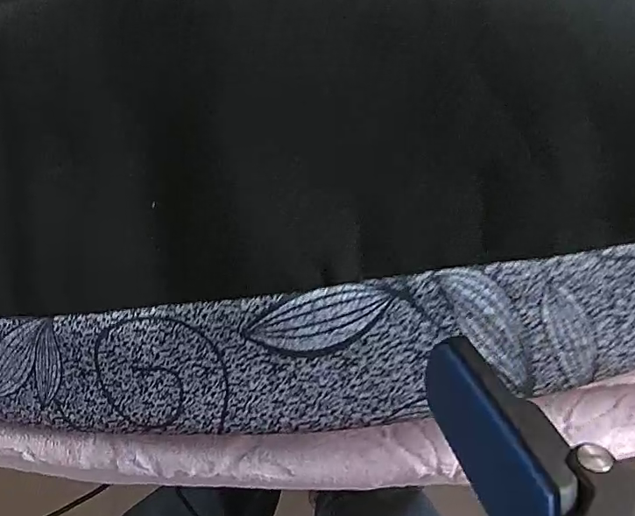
the point at (187, 275) z distance from camera: 20.5 cm
the point at (3, 359) / the point at (277, 68) distance: 17.2 cm
the point at (3, 359) z distance from camera: 20.9 cm
Euclidean the point at (567, 173)–the point at (215, 33): 14.7 cm
depth to the point at (567, 173): 19.4 cm
viewer distance to the point at (10, 150): 20.7 cm
sensor-to-point at (558, 233) distance: 19.8 cm
